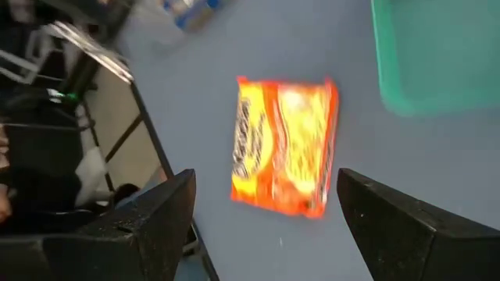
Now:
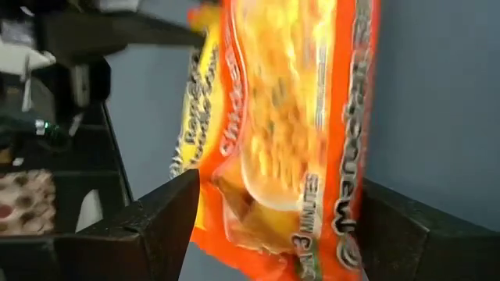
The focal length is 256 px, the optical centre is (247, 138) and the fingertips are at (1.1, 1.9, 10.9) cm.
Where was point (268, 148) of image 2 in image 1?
[300, 170]
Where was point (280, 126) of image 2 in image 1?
[305, 162]
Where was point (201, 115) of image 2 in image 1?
[256, 146]
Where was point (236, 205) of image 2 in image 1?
[281, 186]
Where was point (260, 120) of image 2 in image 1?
[296, 158]
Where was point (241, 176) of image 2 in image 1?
[287, 177]
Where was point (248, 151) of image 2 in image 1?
[290, 169]
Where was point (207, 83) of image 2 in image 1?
[259, 131]
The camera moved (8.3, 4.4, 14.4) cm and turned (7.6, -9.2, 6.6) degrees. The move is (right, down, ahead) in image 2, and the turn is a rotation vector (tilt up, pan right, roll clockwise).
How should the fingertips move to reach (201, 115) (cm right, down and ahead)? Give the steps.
Same point in image 1: (256, 146)
Lens distortion: small
With the camera's turn undone = (256, 146) rotated by (-7.6, 9.2, -6.6) degrees = (301, 177)
Shift in x = 301 − 201 = 100 px
Pixels from centre = 301 − 247 = 54 px
Depth = (focal length × move right − pixels from centre × move ahead) ÷ shift = (256 × 8.3 − 54 × 14.4) ÷ 100 = (2124.8 − 777.6) ÷ 100 = 1347.2 ÷ 100 = 13.5 cm
Right of the camera = (x − centre x) × depth ÷ focal length = (201 − 247) × 13.5 ÷ 256 = -2.4 cm
Down from the camera = (y − centre y) × depth ÷ focal length = (115 − 138) × 13.5 ÷ 256 = -1.2 cm
Offset = (right, down, depth) − fingertips = (-2.4, -1.2, 13.5) − (1.1, 1.9, 10.9) = (-3.5, -3.1, 2.6) cm
Is that point where the fingertips would close? no
